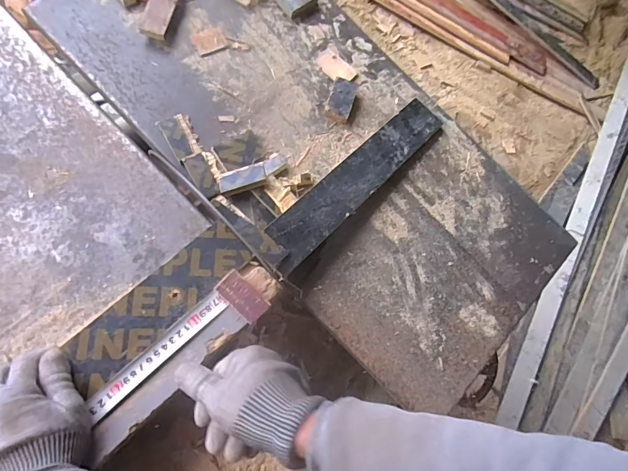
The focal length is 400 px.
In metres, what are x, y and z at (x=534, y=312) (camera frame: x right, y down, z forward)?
(0.755, 0.265, 1.300)

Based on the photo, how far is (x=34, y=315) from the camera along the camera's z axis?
0.501 m

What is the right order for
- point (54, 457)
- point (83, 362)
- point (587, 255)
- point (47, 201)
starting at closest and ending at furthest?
point (54, 457), point (83, 362), point (47, 201), point (587, 255)

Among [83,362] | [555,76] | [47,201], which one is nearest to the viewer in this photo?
[83,362]

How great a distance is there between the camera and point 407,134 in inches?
23.72

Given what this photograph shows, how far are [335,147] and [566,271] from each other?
1164 millimetres

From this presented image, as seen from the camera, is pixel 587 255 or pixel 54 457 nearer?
pixel 54 457

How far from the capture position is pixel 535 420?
119.5 centimetres

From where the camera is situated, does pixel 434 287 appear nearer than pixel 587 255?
Yes

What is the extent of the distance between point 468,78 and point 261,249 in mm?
1414

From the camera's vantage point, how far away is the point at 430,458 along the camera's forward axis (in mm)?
282

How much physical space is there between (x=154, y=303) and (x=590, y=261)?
5.011ft

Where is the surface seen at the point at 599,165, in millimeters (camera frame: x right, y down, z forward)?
(1120, -275, 1465)

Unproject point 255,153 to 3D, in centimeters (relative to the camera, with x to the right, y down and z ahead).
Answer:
(-8.1, -11.7, 57.1)

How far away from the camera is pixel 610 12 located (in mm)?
1582

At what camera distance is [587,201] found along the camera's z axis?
142.8 centimetres

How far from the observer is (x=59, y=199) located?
0.533 meters

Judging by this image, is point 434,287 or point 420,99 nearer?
point 434,287

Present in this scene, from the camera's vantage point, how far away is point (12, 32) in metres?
0.568

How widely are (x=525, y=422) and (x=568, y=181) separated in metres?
0.923

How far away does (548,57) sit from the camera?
1608 mm

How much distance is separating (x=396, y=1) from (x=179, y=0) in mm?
1161

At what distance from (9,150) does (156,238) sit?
8.37 inches
